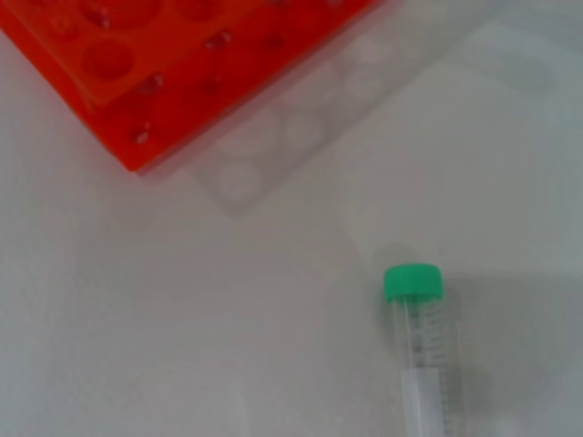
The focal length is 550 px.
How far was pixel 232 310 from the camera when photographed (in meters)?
0.234

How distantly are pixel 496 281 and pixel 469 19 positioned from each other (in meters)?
0.146

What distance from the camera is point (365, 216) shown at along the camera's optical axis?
255 mm

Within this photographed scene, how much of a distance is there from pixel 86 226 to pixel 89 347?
0.053 meters

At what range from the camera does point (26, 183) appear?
0.813 ft

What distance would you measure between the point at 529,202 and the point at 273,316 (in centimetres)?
13.4

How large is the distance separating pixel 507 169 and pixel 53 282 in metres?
0.214

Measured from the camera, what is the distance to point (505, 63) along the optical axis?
0.293 meters

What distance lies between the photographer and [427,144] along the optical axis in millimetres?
271

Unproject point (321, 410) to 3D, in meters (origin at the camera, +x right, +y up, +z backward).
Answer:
(0.009, -0.076, -0.221)

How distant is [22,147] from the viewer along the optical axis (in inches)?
10.00

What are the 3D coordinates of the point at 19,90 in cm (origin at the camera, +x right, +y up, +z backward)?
(-13.2, 6.1, -26.4)

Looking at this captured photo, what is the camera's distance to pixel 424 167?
0.267 metres

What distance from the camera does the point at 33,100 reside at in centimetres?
26.2

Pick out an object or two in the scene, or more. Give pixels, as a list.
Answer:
- tube (420, 345)
- rack (181, 64)
